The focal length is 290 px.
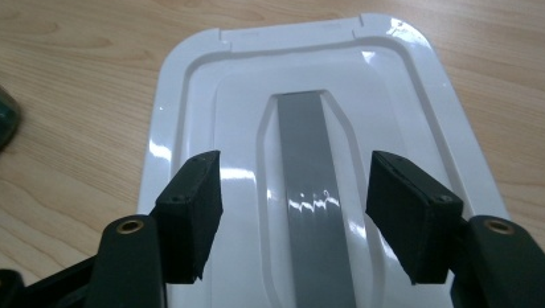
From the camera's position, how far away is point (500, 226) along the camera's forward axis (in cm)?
6.5

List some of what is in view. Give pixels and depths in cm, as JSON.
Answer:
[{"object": "glossy white plastic lid", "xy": [191, 95], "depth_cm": 17.3}, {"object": "smooth grey strip", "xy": [310, 188], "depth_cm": 14.0}]

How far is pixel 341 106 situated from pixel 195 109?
85mm

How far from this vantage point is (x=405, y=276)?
0.12 metres

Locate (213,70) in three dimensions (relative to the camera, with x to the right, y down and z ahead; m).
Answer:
(-0.037, -0.052, 0.181)

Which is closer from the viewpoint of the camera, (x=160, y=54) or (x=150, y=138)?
(x=150, y=138)

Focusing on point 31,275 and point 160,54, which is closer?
point 31,275

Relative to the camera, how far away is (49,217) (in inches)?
6.04

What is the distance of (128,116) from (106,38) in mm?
75

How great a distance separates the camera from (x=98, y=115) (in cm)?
17.9

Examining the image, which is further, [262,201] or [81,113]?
[81,113]

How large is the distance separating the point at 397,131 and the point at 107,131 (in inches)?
6.64

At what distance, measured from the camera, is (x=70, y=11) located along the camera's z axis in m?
0.22

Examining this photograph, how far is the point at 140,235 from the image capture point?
0.205 feet

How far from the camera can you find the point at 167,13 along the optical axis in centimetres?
21.5

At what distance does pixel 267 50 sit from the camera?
18.1 centimetres

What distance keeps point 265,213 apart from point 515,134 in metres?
0.14

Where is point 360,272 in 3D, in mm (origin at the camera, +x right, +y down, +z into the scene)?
(38, 52, 125)
